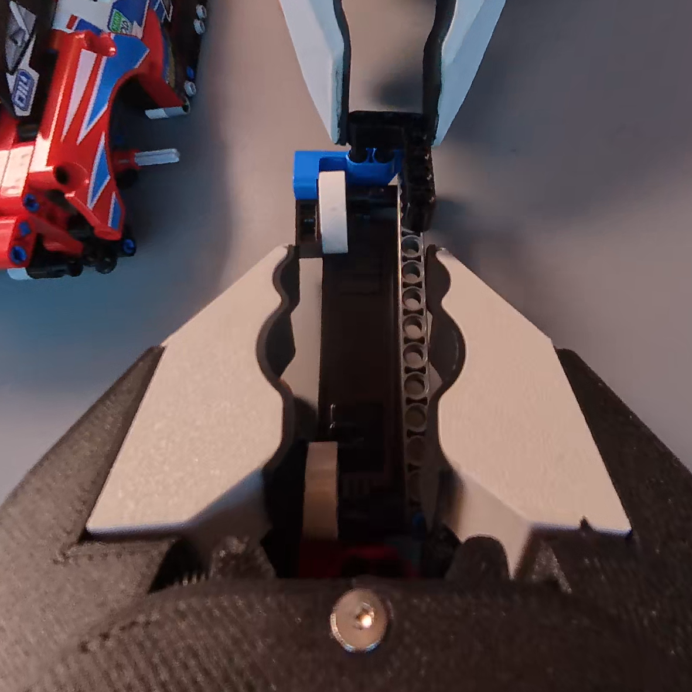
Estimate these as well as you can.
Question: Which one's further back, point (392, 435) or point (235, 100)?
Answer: Point (235, 100)

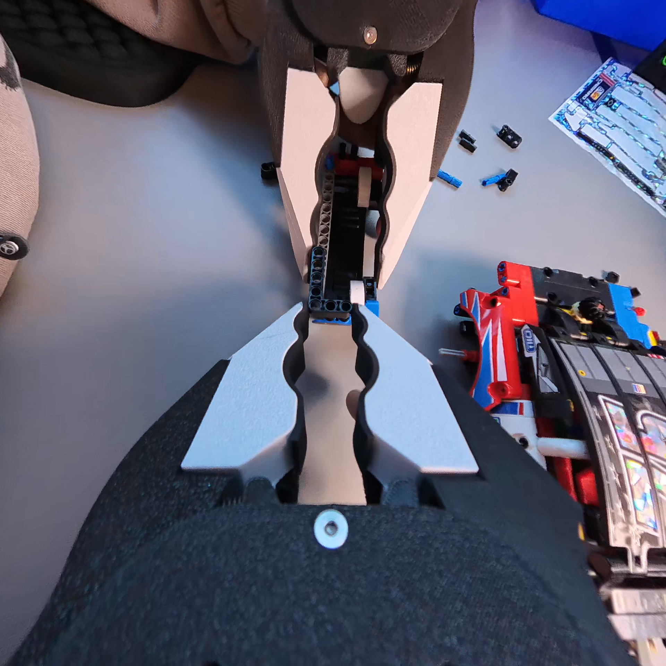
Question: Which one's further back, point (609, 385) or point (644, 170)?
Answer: Point (644, 170)

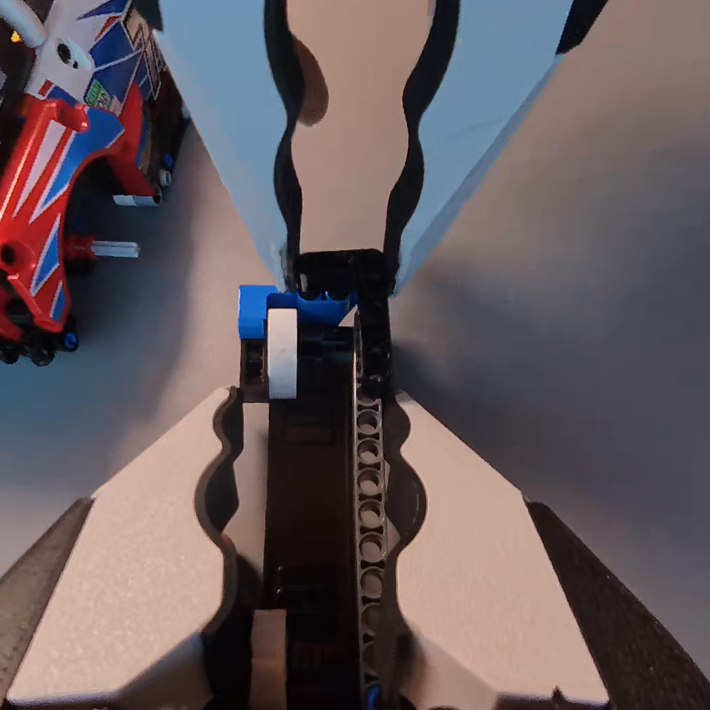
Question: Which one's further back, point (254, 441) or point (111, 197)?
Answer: Point (111, 197)

